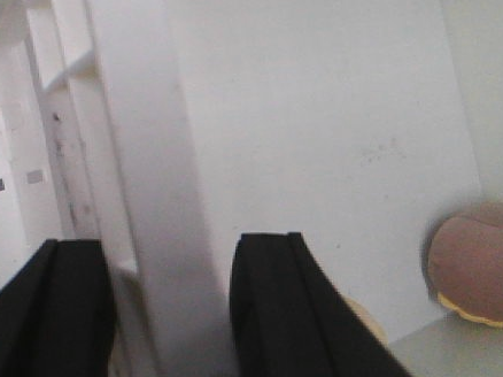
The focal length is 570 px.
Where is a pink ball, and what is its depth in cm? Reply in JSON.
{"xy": [497, 256], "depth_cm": 37.8}
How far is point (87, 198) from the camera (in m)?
0.13
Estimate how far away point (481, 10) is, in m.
0.43
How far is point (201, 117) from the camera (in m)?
0.37
